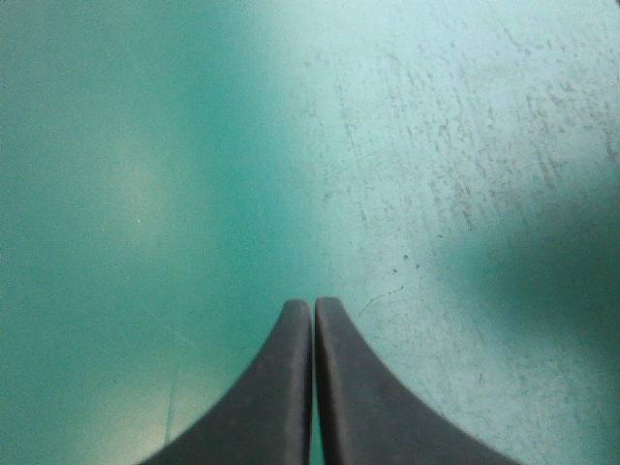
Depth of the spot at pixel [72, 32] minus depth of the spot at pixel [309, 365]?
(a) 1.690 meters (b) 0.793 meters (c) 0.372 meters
(c) 0.372 meters
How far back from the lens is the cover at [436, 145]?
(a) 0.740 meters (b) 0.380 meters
(b) 0.380 meters
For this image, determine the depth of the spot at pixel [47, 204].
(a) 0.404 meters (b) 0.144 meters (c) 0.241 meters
(a) 0.404 meters
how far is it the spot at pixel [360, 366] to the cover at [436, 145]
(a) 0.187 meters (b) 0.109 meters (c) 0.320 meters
(c) 0.320 meters
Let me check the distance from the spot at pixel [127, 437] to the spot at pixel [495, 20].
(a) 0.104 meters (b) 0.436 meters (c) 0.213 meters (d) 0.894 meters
(b) 0.436 meters
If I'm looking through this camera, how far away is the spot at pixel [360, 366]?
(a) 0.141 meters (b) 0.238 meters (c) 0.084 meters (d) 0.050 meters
(c) 0.084 meters
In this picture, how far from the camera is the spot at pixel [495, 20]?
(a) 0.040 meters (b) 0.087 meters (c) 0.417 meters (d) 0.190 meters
(c) 0.417 meters
